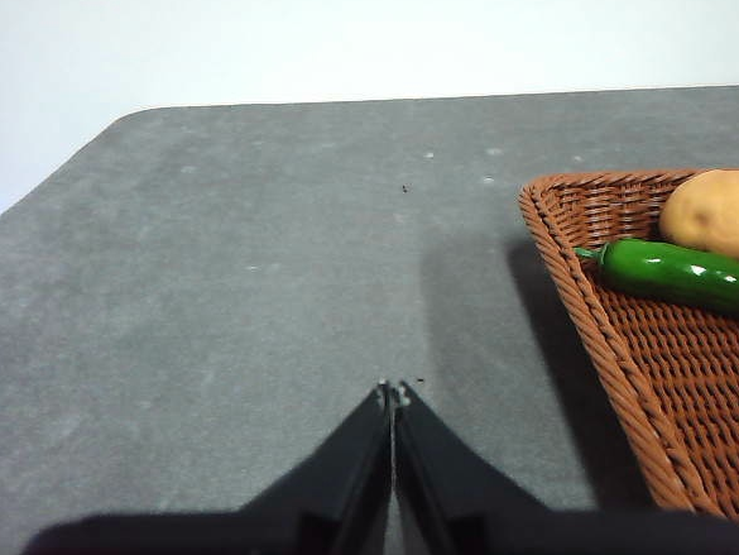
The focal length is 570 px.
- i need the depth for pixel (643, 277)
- Approx. 12.4 in
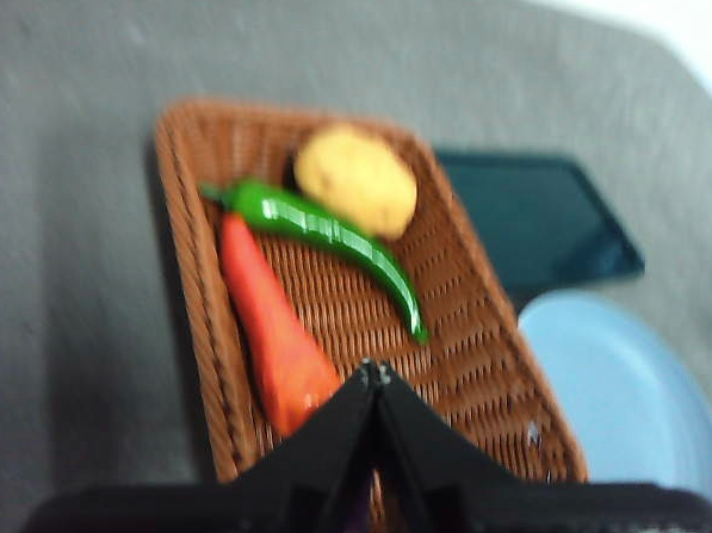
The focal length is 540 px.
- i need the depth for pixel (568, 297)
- Approx. 17.4 in
